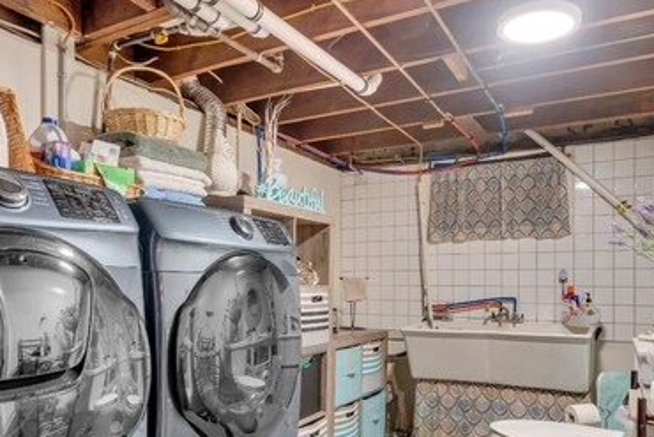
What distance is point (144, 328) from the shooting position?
1.21 m

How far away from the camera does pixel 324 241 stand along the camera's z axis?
125 inches

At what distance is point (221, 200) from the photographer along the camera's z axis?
2.53 m

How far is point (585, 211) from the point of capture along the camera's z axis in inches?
131

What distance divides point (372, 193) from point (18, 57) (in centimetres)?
259

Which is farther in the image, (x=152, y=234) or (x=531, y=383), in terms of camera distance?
(x=531, y=383)

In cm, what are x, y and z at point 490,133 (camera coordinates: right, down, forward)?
(116, -59, 364)

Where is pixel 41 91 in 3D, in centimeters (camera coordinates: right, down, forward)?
(-117, -51, 215)

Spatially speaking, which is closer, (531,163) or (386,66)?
(386,66)

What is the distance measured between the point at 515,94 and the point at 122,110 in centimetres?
210

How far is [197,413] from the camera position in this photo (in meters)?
1.32

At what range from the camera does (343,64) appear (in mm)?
2451

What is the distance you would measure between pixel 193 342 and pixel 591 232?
9.44 feet

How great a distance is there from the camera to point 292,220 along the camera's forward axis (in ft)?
9.37

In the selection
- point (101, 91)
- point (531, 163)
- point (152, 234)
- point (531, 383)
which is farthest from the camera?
point (531, 163)

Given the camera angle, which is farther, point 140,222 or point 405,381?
point 405,381

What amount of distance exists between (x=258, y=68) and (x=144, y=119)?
0.75 meters

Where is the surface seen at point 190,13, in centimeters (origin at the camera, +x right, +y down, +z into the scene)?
(-48, -71, 188)

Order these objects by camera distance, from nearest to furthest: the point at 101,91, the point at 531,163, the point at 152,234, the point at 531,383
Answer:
the point at 152,234
the point at 101,91
the point at 531,383
the point at 531,163

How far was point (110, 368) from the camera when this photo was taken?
108 cm

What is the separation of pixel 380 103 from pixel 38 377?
2416mm

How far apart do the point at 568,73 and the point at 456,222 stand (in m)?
1.30

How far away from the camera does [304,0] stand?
2090mm
